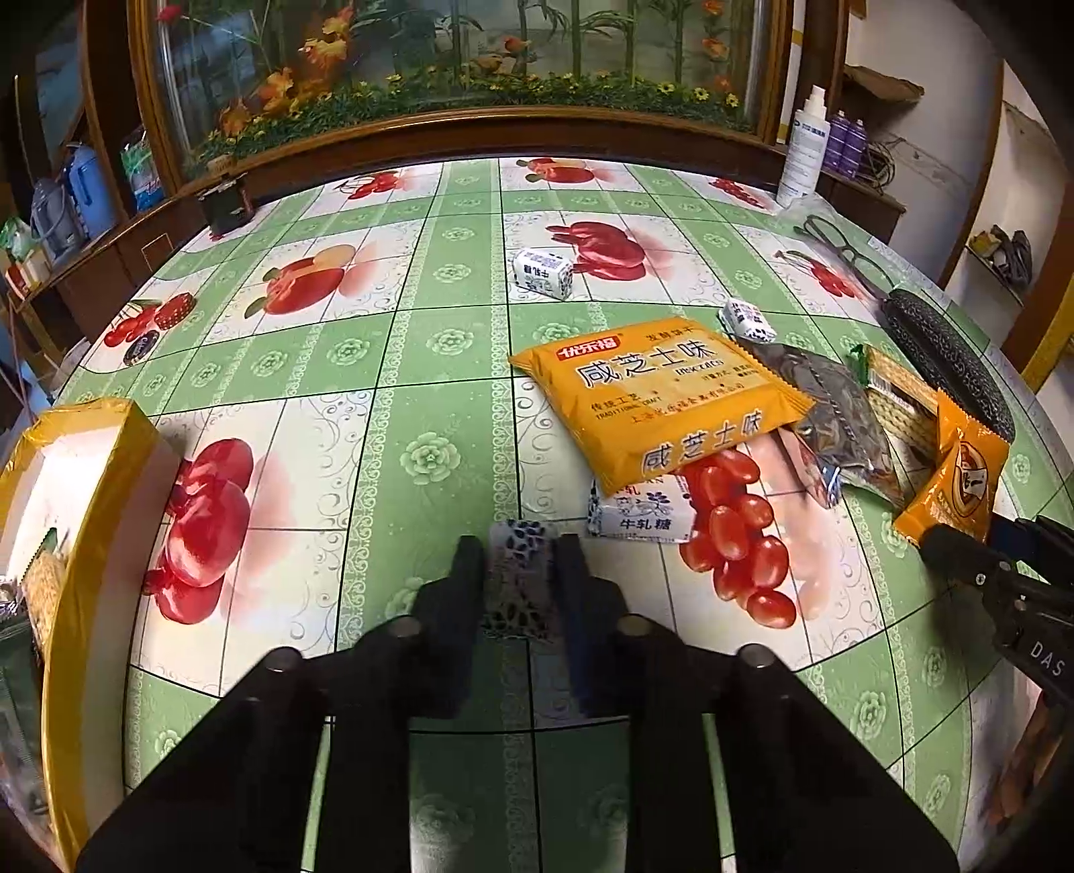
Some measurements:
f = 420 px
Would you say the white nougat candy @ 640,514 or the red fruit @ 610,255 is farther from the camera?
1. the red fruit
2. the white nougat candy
1
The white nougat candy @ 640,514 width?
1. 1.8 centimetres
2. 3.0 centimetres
1
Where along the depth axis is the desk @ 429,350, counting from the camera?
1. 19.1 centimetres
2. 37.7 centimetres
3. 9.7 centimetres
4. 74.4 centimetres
1
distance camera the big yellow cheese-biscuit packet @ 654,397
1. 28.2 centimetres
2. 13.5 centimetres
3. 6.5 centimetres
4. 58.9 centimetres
2
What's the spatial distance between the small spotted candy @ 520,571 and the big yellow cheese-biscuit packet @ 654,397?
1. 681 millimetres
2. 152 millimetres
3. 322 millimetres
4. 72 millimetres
4
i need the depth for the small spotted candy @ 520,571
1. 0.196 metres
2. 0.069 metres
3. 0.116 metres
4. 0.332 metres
3
